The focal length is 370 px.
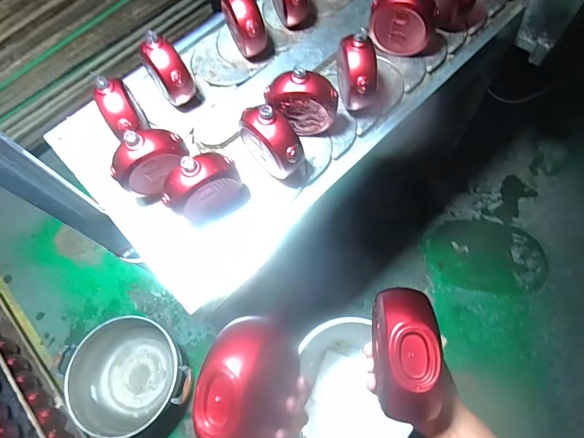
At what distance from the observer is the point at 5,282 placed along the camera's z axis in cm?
143.8

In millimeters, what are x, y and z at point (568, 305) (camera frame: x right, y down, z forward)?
(930, 292, 1250)

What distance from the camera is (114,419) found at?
3.783 feet

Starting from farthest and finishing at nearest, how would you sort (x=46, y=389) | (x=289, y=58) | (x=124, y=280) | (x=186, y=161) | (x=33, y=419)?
(x=124, y=280) > (x=46, y=389) > (x=33, y=419) > (x=289, y=58) > (x=186, y=161)

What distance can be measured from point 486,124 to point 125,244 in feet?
4.063

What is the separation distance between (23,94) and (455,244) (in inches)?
67.37

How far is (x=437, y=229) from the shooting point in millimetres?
1384

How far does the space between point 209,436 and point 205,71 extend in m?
0.767

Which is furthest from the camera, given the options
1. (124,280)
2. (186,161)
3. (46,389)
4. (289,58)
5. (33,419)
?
(124,280)

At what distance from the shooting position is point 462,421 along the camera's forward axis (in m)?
0.406

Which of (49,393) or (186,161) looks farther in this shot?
(49,393)

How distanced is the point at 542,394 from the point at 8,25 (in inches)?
83.00

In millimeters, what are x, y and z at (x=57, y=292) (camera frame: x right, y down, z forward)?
(-893, 278, 1412)

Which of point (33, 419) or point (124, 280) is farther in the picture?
point (124, 280)

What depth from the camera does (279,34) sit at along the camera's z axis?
893mm

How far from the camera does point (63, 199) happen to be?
63.9 cm

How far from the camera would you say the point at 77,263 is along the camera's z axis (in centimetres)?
143.5

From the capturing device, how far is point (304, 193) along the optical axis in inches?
42.58

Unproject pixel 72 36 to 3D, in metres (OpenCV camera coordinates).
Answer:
(-0.834, -0.694, 1.408)

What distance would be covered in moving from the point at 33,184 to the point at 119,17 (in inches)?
47.66

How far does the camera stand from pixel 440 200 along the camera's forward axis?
139.8 cm

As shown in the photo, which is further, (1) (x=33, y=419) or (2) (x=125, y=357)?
(2) (x=125, y=357)

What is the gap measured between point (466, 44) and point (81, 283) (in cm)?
147.1
